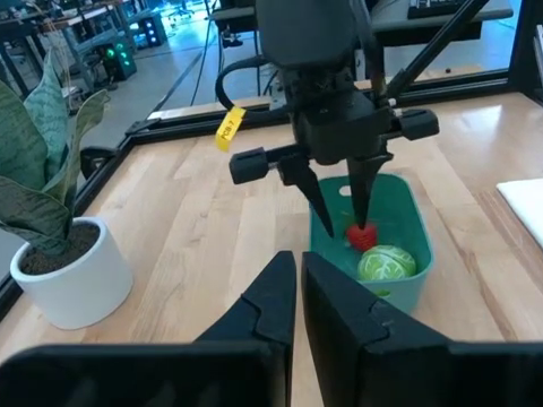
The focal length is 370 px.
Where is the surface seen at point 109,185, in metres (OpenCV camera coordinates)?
(-0.273, -0.029, 0.610)

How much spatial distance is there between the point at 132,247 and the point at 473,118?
1.809ft

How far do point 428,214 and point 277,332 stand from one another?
15.76 inches

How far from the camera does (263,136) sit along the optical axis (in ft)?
2.189

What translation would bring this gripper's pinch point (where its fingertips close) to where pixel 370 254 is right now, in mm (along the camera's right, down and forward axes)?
(79, 26, 218)

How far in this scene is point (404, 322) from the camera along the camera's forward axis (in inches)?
2.53

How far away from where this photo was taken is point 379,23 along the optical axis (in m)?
0.942

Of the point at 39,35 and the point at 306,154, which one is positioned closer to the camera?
the point at 306,154

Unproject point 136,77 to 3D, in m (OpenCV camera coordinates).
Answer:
(-1.711, -1.592, 4.597)

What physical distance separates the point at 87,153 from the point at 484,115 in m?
0.674

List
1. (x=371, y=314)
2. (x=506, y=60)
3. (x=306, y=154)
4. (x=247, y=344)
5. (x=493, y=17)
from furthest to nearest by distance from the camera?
(x=493, y=17) > (x=506, y=60) > (x=306, y=154) > (x=371, y=314) > (x=247, y=344)

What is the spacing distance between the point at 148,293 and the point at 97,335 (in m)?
0.062

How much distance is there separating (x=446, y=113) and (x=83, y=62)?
171.24 inches

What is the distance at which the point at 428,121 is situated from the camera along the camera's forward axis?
0.305 metres

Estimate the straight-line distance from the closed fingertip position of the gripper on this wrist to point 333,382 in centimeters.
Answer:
3.8

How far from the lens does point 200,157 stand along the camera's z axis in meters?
0.637

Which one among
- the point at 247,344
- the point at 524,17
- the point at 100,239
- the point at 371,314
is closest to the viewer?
the point at 247,344

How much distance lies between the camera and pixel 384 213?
0.404 metres

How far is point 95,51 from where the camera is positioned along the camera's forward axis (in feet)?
14.506

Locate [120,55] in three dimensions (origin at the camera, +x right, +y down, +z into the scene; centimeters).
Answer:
(-192.6, -187.8, 462.6)

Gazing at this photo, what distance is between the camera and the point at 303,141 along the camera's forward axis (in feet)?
1.017

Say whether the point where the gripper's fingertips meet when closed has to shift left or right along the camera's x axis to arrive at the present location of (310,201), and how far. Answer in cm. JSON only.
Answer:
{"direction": "right", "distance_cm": 2.7}

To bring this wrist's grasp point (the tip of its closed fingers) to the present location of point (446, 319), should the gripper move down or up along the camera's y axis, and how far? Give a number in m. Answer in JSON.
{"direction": "down", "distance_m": 0.077}

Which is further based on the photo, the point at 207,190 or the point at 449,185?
the point at 207,190

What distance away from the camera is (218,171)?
589 mm

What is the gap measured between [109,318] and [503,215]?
1.421ft
